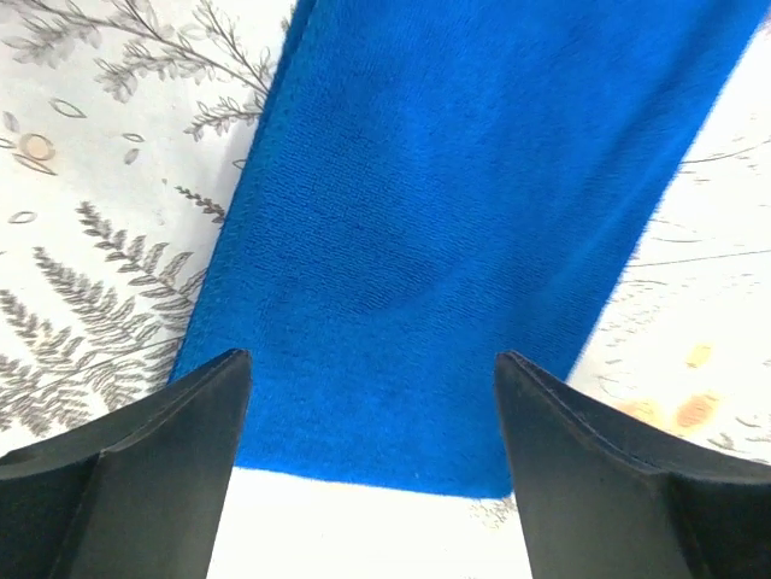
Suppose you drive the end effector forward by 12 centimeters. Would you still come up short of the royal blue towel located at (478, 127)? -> Nope.
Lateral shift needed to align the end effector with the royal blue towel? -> I need to move sideways to line up with the royal blue towel, and the move is 3.6 centimeters right.
